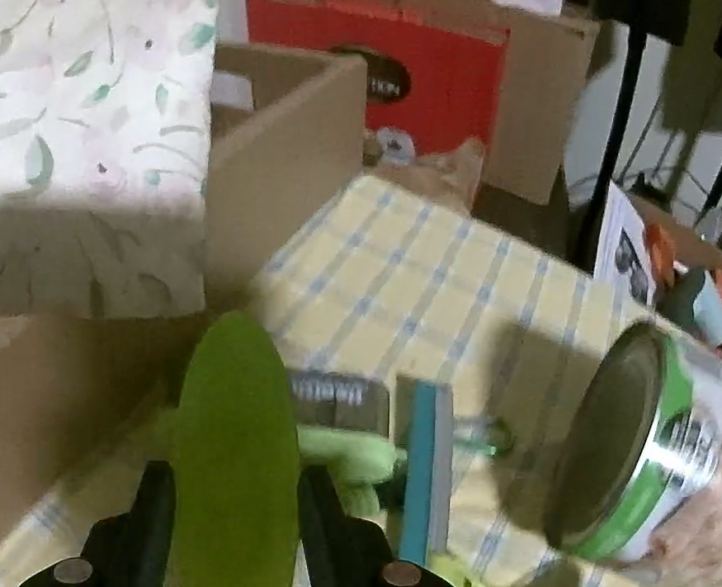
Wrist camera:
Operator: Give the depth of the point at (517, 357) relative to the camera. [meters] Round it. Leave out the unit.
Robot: 0.27
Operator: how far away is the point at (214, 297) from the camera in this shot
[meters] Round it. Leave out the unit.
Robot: 0.25
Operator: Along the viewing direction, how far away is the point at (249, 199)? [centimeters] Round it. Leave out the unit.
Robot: 25
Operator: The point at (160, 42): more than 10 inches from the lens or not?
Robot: no
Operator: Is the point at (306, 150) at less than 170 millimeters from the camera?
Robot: no
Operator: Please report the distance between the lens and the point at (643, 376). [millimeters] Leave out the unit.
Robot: 172
